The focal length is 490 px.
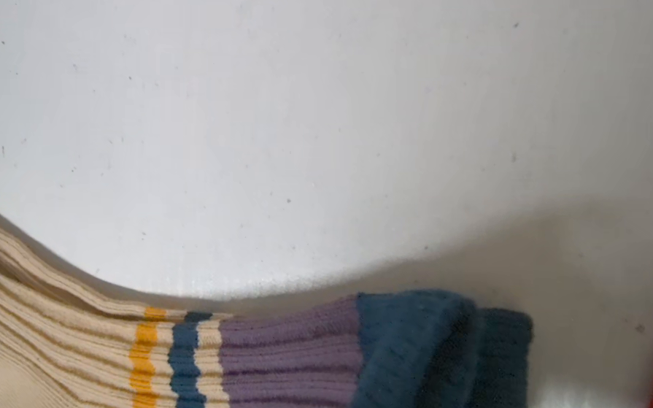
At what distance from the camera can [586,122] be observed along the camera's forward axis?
129 millimetres

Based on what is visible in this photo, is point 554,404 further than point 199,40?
No

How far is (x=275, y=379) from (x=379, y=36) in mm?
103

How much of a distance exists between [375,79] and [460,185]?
0.120 ft

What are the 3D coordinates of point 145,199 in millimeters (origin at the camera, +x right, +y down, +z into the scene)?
(-70, -1, 182)

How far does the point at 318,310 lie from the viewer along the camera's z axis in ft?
0.507

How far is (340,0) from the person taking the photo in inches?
5.94

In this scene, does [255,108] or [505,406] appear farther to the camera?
[255,108]

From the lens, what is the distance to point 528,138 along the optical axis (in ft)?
0.439

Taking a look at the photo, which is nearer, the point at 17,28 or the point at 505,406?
the point at 505,406

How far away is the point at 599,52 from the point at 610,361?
0.224 feet

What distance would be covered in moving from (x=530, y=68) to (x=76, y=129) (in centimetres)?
16.3

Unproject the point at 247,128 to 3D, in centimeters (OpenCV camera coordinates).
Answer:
(-2.7, -2.2, 16.4)

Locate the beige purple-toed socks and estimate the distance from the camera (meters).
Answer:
[46, 364], 0.200 meters

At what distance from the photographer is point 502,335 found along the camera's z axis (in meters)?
0.130

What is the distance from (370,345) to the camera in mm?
141

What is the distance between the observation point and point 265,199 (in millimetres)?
163

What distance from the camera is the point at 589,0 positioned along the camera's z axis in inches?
5.05
